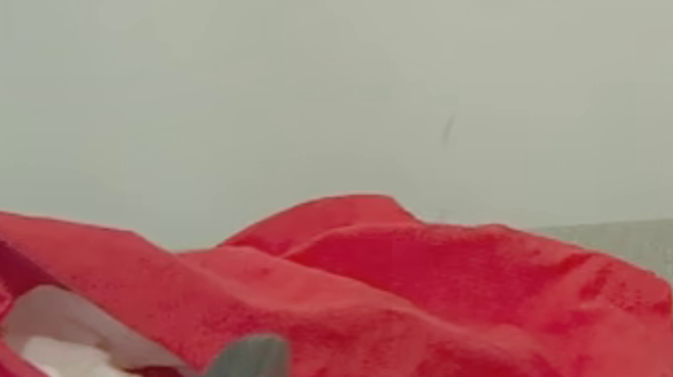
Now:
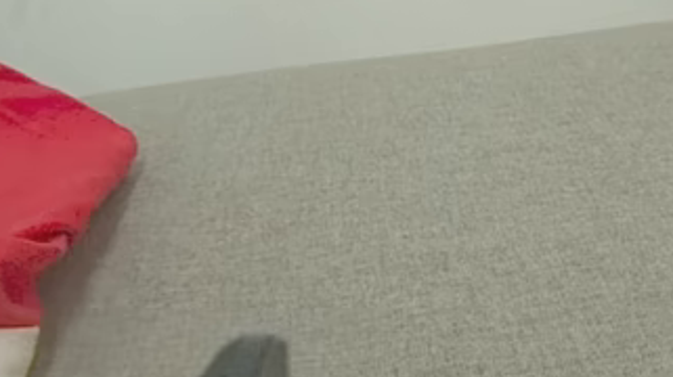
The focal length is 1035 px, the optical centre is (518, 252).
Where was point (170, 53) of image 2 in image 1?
[579, 181]
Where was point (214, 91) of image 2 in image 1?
[663, 241]
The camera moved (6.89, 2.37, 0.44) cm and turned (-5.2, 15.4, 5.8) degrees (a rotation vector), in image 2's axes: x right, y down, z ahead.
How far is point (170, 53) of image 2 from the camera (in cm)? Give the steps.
In image 1: (579, 181)
Lens distortion: small
Without the rotation = (579, 181) rotated by (5.2, -15.4, -5.8) degrees = (284, 91)
Parallax in x = 284 - 170 = 114 px
Pixels from centre = 284 - 518 = -234 px
Depth = (focal length * move right - pixels from centre * move ahead) / parallax = (1035 * 6.89 - (-234) * 0.44) / 114 = (7131.15 - (-102.96)) / 114 = 7234.11 / 114 = 63.5 cm
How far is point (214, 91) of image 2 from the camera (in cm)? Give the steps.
In image 1: (663, 241)
Lens distortion: small
Without the rotation = (663, 241) rotated by (5.2, -15.4, -5.8) degrees = (377, 146)
Parallax in x = 377 - 214 = 163 px
Pixels from centre = 377 - 518 = -141 px
Depth = (focal length * move right - pixels from centre * move ahead) / parallax = (1035 * 6.89 - (-141) * 0.44) / 163 = (7131.15 - (-62.04)) / 163 = 7193.19 / 163 = 44.1 cm
